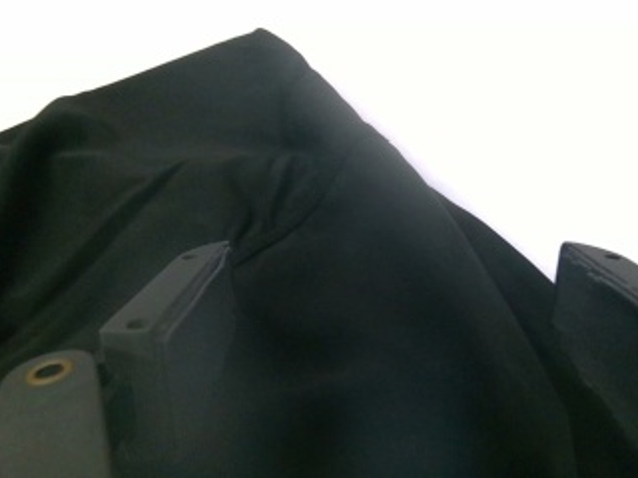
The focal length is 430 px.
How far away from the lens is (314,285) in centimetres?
14.8

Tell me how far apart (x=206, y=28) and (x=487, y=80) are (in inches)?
6.50

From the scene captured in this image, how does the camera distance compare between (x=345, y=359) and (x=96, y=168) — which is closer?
(x=345, y=359)

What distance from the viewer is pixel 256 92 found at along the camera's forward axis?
20.1 cm

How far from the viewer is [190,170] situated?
0.607 ft

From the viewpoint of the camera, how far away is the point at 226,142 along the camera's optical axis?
193 millimetres

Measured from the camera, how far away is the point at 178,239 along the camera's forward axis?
173mm

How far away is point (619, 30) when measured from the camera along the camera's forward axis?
0.224 m

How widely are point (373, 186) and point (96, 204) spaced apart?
12.0 cm

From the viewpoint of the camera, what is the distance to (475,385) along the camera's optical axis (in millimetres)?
109

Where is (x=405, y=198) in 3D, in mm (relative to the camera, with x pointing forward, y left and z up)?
(160, -33, 15)

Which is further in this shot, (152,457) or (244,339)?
(244,339)

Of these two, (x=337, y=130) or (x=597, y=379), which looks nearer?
(x=597, y=379)

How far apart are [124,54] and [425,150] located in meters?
0.182

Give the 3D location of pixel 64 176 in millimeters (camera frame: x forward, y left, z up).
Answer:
(205, 114, 28)

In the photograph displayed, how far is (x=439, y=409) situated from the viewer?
0.105 meters

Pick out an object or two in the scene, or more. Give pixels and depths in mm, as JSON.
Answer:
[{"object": "fabric", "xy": [314, 299], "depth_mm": 144}]

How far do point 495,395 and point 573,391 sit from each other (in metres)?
0.023
